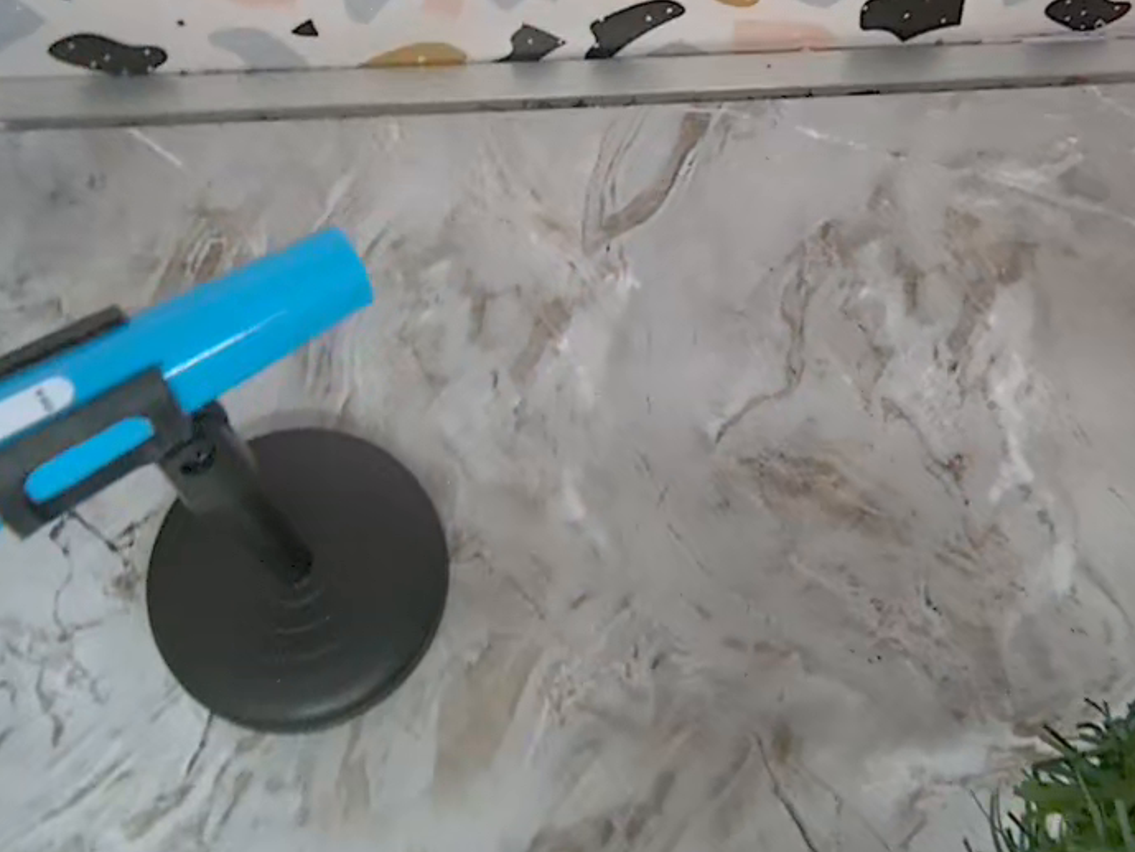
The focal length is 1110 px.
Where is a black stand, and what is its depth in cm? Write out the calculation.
Location: (297, 561)
Edges: (150, 557), (445, 592)
Size in the image = √((445 - 150)² + (592 - 557)²) = 297 px
Real size ≈ 11.3 cm
Distance = focal length × real size / size in the image = 1110 × 11.3 / 297 = 42.2 cm
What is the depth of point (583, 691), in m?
0.45
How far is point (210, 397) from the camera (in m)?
0.28
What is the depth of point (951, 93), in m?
0.58
